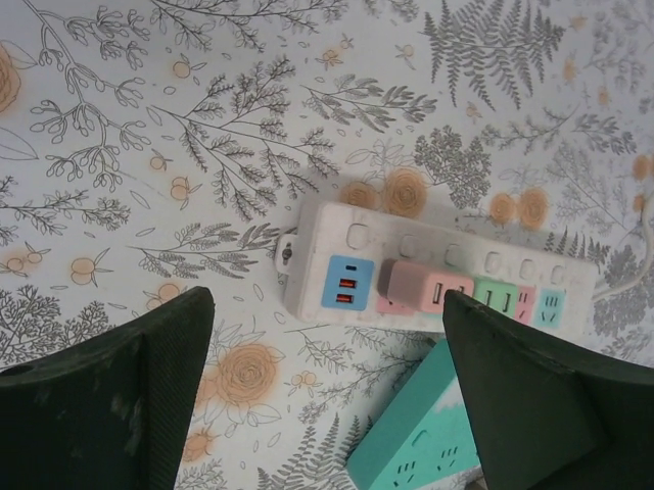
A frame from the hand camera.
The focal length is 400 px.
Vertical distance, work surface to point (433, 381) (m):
0.037
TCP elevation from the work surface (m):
0.122
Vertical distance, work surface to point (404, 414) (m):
0.030
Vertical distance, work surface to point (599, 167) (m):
0.000
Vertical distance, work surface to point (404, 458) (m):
0.037
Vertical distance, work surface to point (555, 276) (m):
0.030
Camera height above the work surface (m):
0.252
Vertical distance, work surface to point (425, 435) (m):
0.042
